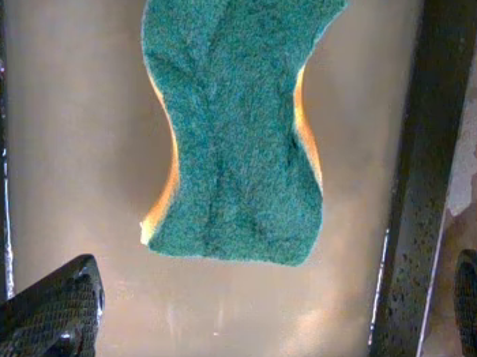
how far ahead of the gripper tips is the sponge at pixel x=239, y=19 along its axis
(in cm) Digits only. 8.8
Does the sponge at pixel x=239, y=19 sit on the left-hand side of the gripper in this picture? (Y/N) Y
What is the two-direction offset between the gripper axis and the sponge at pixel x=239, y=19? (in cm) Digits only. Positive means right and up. [-1.4, 3.5]
